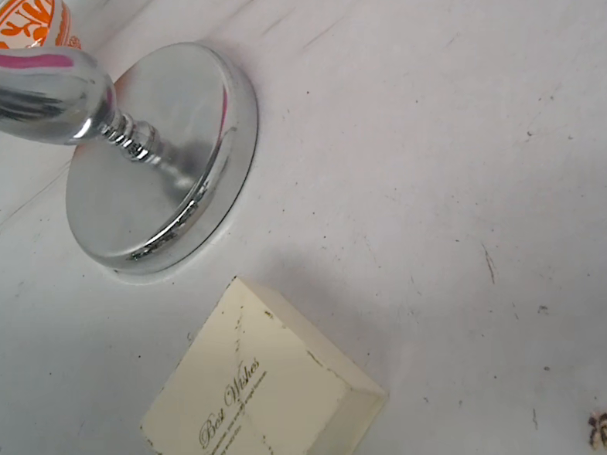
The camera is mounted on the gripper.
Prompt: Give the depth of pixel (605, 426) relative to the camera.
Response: Close to 0.176 metres.

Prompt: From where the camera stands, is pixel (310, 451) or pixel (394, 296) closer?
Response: Pixel (310, 451) is closer.

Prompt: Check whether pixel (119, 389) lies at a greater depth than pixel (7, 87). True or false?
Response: True

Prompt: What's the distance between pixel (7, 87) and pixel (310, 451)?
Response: That's roughly 0.223 metres.

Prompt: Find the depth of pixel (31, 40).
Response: Approximately 0.455 metres.

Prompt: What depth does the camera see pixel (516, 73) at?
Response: 0.240 metres or so.

